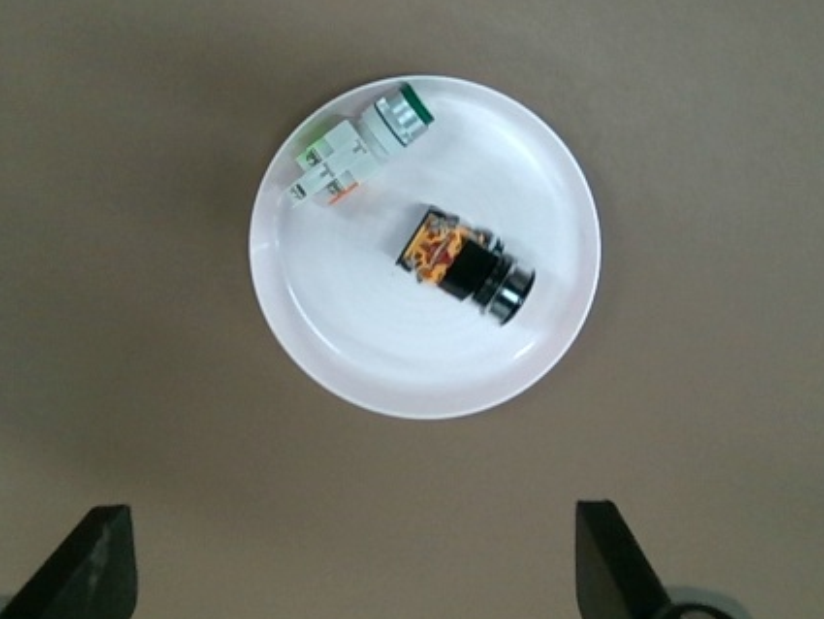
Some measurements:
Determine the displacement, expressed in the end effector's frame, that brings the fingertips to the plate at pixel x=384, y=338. Right by 3 mm, down by 23 mm and forward by 256 mm
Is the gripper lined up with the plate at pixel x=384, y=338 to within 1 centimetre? Nope
